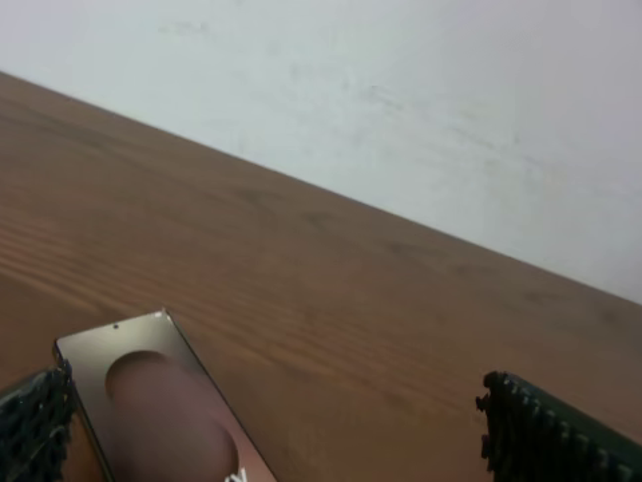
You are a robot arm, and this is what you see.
Input: Forward gap along the tool axis between gripper tips and the phone at (169, 435), in inches?
Output: Estimated 3.9 inches.
Input: Distance and direction, both horizontal and vertical, from the gripper's aim to the phone at (169, 435), in inches?
Output: About 2.7 inches to the left and 5.3 inches down.
